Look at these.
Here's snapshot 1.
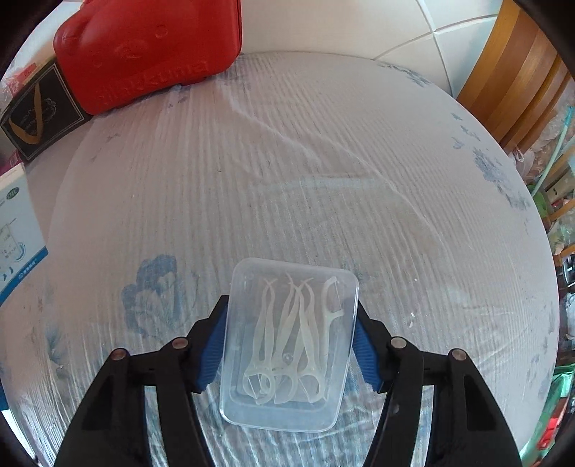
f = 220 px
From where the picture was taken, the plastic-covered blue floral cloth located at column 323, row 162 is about 20.0 cm away.
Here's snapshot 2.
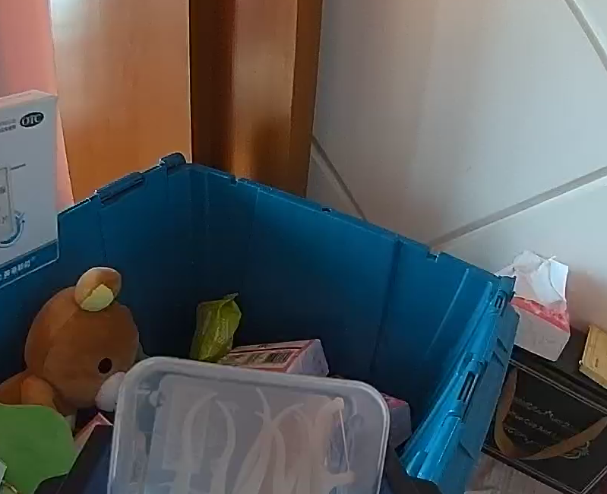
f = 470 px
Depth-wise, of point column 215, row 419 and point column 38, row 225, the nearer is point column 215, row 419.
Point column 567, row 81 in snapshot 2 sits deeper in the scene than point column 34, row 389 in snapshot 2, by 13.6 cm.
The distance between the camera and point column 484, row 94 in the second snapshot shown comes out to 52.2 cm.
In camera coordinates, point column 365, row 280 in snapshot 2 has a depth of 47.4 cm.
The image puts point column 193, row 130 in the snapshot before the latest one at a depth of 21.8 cm.
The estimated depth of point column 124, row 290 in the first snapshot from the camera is 14.9 cm.
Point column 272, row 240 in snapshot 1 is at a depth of 17.2 cm.
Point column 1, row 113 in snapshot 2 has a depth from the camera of 12.5 cm.
